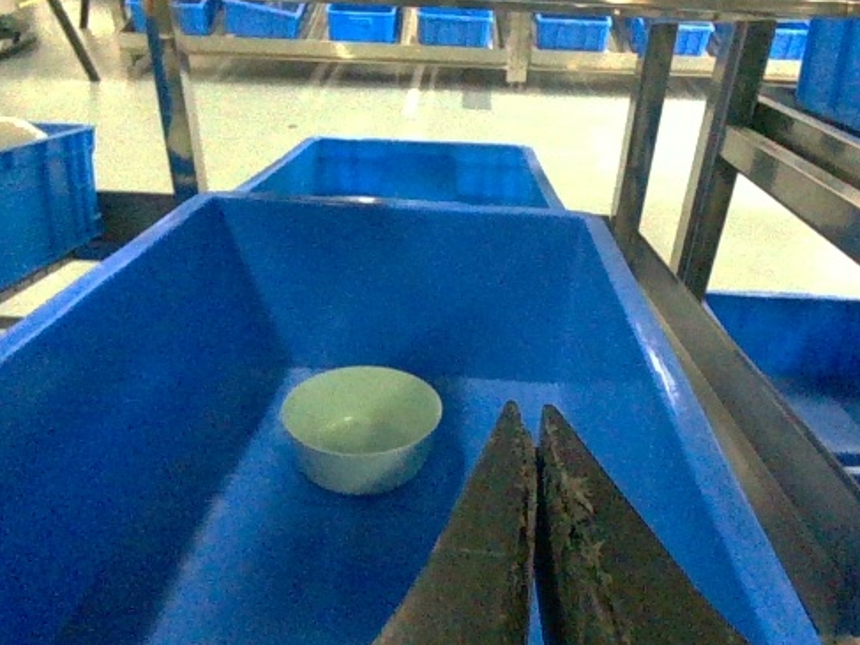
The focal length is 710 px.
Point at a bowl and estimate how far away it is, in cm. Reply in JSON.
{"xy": [362, 423], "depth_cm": 58.1}
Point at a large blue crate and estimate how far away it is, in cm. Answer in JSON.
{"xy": [158, 555], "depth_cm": 44.3}
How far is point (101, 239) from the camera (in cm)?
105.6
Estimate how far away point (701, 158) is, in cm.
96.6
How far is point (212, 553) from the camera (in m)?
0.449
